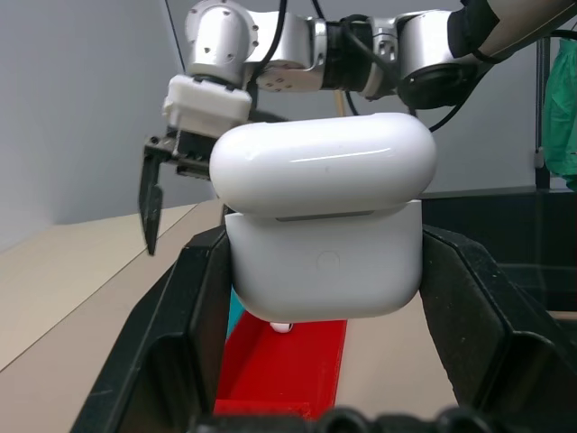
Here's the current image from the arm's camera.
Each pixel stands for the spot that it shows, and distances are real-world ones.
Measure the point at x=316, y=278 to the point at x=412, y=198, straight line. 3.0cm
Measure the point at x=187, y=282 to the point at x=244, y=384, straight line. 19.0cm
Measure the point at x=342, y=351 to the point at x=273, y=389, straight line. 5.3cm
